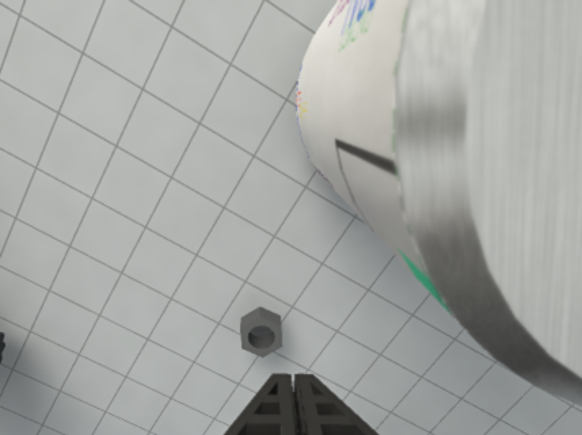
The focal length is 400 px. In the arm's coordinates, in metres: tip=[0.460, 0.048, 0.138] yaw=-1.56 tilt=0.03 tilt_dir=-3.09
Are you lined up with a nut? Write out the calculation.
Nut: pixel (266, 342)
Where the gripper would land: (283, 315)
Gap right in the picture ≈ -0.006 m
Gap up in the picture ≈ -0.010 m
Picture right, in the arm's axes = (cos(yaw), sin(yaw)) = (cos(-1.56), sin(-1.56)) = (0.011, -1.000)
Picture up, in the arm's axes = (-sin(yaw), cos(yaw)) = (1.000, 0.011)
Move = gap right × picture right + gap up × picture up = -0.006 × (0.011, -1.000) + (-0.010) × (1.000, 0.011) = (-0.010, 0.006) m
Goal = tip + move = (0.460, 0.048) + (-0.010, 0.006) = (0.450, 0.054) m
Length of the move = √((-0.010)² + 0.006²) = 0.012 m
Lined up (within 0.02 m)? 0.012 < 0.02, so yes
